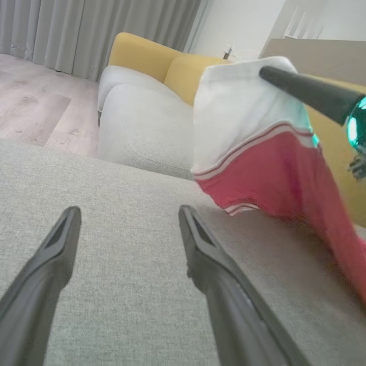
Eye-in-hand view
<question>Can you tell how far the garment at pixel (250, 153) is from the camera? Reply in plain English.</question>
<answer>Depth: 31 cm.</answer>
<question>Camera-to-spot at pixel (160, 282) range? Reply in plain English.</question>
<answer>Roughly 20 cm from the viewpoint.</answer>
<question>From this vantage point, how far off is the spot at pixel (322, 307)? Reply in plain English.</question>
<answer>27 cm, roughly.</answer>
<question>distance camera the spot at pixel (360, 351)
Reply in plain English.</question>
<answer>I'd estimate 24 cm.</answer>
<question>Can you tell how far the spot at pixel (84, 64) is from the camera? Reply in plain English.</question>
<answer>314 cm.</answer>
<question>Depth difference? the spot at pixel (207, 190) vs. the spot at pixel (293, 135). Reply in plain English.</question>
<answer>Looks like 6 cm.</answer>
